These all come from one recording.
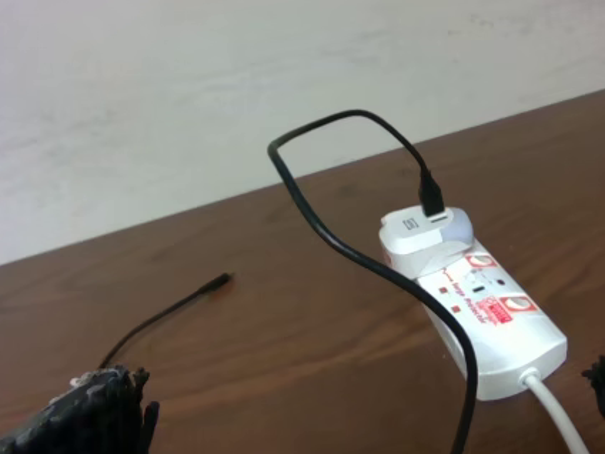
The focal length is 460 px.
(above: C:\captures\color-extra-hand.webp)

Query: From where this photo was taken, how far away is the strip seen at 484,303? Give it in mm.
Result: Somewhere near 296 millimetres.
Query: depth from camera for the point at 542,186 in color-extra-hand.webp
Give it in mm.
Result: Estimated at 444 millimetres.
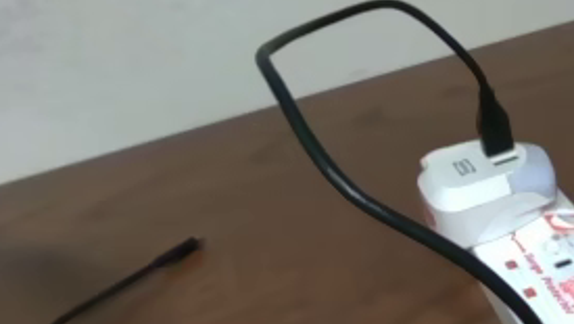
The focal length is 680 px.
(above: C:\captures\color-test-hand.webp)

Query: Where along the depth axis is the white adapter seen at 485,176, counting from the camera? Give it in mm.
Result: Looks like 333 millimetres.
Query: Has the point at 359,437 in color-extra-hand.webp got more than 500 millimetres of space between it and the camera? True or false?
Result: false
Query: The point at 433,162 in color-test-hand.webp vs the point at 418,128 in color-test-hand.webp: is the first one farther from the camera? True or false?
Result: false
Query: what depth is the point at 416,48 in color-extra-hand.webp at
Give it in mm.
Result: It's roughly 563 millimetres from the lens.
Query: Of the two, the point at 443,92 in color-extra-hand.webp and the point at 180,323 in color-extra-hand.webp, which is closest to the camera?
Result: The closer one is the point at 180,323 in color-extra-hand.webp.
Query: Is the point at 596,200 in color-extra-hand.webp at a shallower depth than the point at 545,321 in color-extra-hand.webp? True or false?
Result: false
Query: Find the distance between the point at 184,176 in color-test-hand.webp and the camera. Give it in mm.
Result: Roughly 553 millimetres.
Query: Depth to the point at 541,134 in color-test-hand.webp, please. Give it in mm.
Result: Its depth is about 456 millimetres.
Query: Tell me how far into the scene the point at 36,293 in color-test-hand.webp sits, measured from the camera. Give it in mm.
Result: It's 464 millimetres away.
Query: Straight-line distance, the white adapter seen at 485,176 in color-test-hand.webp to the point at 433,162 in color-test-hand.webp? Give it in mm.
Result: Roughly 38 millimetres.
